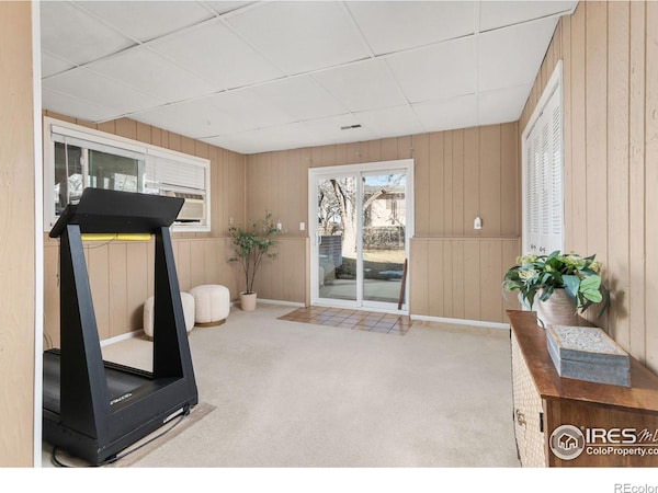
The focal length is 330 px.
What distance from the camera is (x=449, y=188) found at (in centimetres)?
428

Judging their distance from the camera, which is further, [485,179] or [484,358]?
[485,179]

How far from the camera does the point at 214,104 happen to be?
337 cm

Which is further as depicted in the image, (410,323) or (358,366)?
(410,323)

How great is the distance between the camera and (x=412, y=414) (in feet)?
6.91

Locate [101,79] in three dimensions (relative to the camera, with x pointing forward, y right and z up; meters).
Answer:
(2.72, -1.88, 1.39)

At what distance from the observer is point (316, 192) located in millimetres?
5207

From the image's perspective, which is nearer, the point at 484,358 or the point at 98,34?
the point at 98,34

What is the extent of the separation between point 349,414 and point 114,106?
11.6ft

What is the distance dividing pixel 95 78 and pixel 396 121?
9.76 feet

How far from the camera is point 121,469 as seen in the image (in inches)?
60.2

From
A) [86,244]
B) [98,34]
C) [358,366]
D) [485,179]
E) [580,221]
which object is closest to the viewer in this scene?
[580,221]

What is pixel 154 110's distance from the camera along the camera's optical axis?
3518 mm

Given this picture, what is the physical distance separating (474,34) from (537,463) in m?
2.40

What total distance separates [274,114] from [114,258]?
2.41 meters

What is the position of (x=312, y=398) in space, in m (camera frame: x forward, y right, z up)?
(2.32, -0.12, -1.08)

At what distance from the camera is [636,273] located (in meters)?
1.12

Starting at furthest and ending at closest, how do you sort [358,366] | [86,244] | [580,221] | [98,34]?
[86,244]
[358,366]
[98,34]
[580,221]

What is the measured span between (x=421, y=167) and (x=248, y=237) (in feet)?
9.22

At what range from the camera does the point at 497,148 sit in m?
4.01

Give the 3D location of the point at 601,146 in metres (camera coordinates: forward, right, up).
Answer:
(1.42, 1.21, 0.44)

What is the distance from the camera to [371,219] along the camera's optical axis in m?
4.87

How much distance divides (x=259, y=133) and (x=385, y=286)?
2.82 metres
